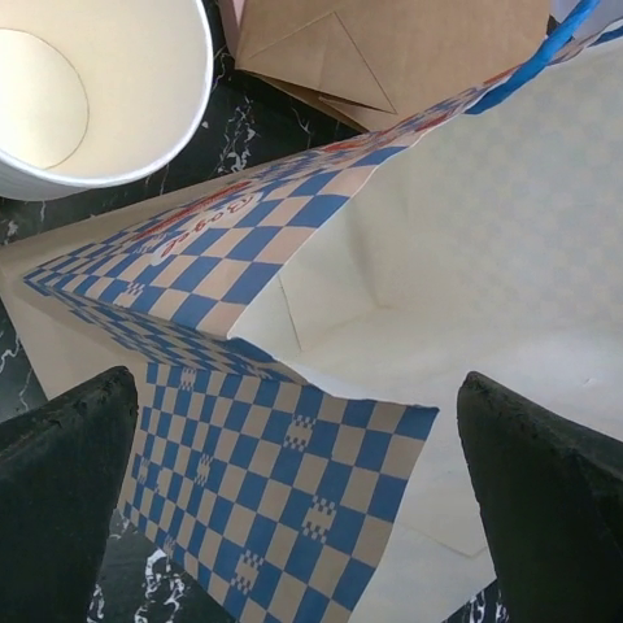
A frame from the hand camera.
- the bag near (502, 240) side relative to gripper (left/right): right
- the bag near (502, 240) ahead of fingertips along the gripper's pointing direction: 181 mm
